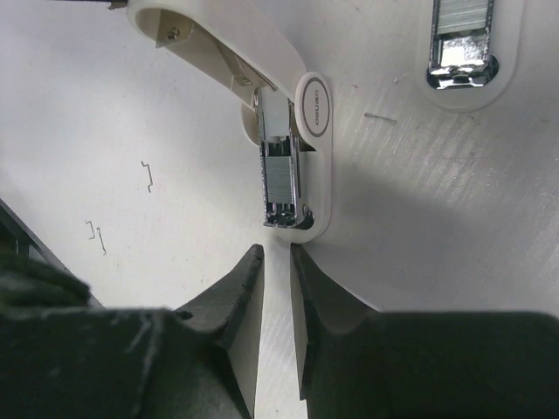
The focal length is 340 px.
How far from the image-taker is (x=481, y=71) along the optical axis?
9.4cm

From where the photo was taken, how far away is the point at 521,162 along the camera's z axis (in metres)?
0.10

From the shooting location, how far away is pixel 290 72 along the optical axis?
0.371 feet

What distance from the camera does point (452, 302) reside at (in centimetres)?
11.8

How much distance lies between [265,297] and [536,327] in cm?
13.9

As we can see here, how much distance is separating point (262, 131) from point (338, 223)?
0.156 feet

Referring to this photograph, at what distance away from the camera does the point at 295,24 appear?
137 millimetres

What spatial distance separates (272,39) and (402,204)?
7.2 centimetres

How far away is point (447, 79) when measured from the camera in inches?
3.92

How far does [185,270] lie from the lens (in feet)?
0.64

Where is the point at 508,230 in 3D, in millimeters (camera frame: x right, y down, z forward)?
(72, 6, 106)

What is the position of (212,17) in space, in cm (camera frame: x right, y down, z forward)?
(-1.8, -5.1, 8.9)

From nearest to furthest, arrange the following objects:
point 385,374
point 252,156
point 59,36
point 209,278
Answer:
1. point 385,374
2. point 252,156
3. point 209,278
4. point 59,36

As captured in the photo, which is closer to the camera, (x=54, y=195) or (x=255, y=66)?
(x=255, y=66)

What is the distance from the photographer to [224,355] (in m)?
0.05

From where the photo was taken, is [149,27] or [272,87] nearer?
[149,27]

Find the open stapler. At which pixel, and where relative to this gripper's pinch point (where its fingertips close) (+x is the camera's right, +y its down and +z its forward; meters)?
[301,165], offset (0.009, -0.035, -0.020)

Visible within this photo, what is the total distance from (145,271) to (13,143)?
0.21 meters
